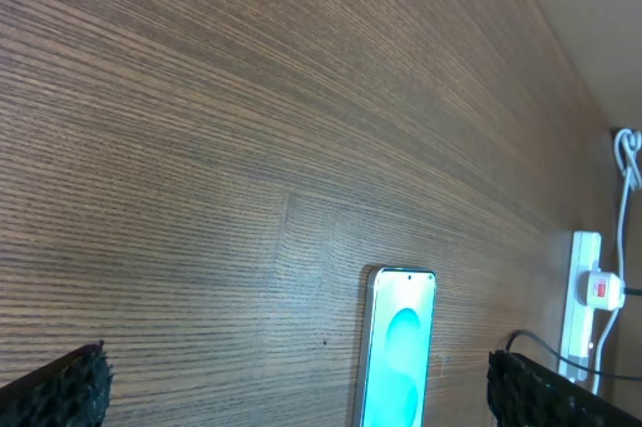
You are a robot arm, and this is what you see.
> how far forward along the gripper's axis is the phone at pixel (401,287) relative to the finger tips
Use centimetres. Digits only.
15.0
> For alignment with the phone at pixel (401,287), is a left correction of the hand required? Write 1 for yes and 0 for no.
0
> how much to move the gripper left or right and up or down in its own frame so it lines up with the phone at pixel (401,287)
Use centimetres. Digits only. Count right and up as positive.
[6.2, -8.0]
